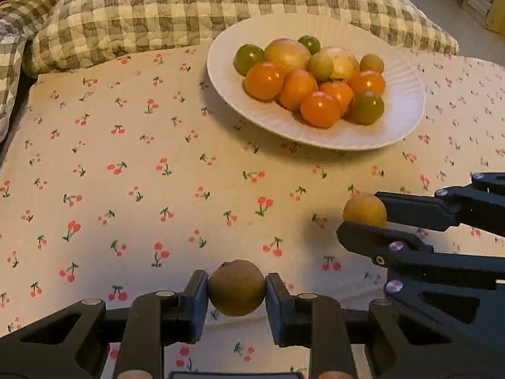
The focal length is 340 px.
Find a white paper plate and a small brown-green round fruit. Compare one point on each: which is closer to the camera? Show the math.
White paper plate: at (404, 96), depth ≈ 29.3 cm
Small brown-green round fruit: at (236, 288), depth ≈ 14.4 cm
Comparison: 14.4 < 29.3
Closer to the camera: small brown-green round fruit
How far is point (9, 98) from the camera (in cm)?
28.3
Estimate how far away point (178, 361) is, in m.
0.20
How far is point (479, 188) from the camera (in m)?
0.15
